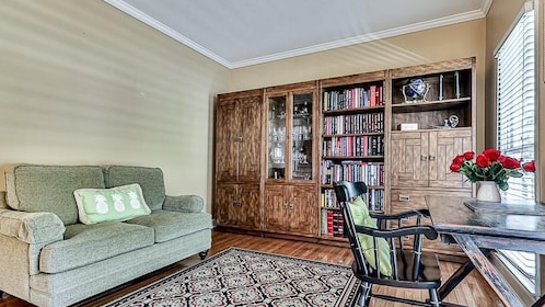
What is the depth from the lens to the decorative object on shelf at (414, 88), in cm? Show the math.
Edges: (401, 88), (430, 88)
Physical size parallel to the image plane: about 31.7 cm
Size in the image = 430 - 401 = 29 px
Focal length: about 300 px
Distance = focal length * physical size / size in the image = 300 * 31.7 / 29 = 327.9 cm
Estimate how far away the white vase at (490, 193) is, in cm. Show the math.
Edges: (475, 192), (500, 192)
Physical size parallel to the image plane: about 15.5 cm
Size in the image = 500 - 475 = 25 px
Distance = focal length * physical size / size in the image = 300 * 15.5 / 25 = 186.0 cm
